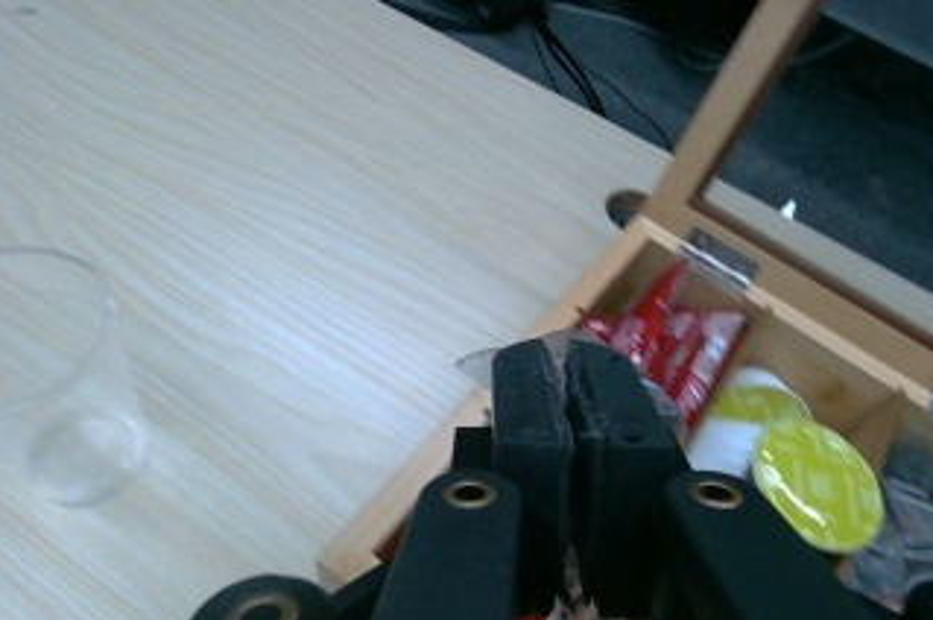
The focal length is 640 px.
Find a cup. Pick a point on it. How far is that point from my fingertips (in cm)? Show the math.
Where the fingertips would meet: at (549, 387), depth: about 11.2 cm
Cup: at (1, 358), depth: about 24.6 cm
Ahead = object depth - fingertip depth = 24.6 - 11.2 = 13.4 cm
Right of the fingertips: about -20.3 cm
Down from the fingertips: about -0.3 cm
Total distance = sqrt(ahead^2 + right^2 + down^2) = sqrt(13.4^2 + (-20.3)^2 + (-0.3)^2) = 24.3 cm
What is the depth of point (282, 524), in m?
0.276
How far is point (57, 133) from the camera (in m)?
0.386
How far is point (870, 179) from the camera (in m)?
1.678
